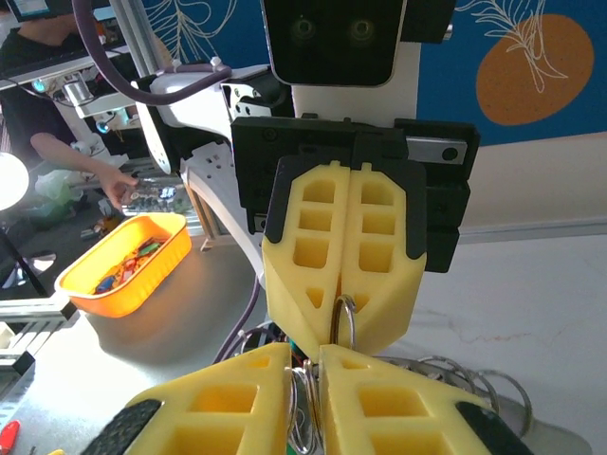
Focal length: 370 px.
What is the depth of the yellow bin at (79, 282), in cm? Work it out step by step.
Actual size ≈ 24.5 cm
Edge pixels: (79, 308), (185, 218)
Size in the image = sqrt((185 - 79)^2 + (308 - 218)^2) = 139 px
Distance = focal length * actual size / size in the image = 370 * 24.5 / 139 = 65.2 cm
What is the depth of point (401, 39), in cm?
12.5
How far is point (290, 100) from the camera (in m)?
0.251
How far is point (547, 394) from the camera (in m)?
0.402
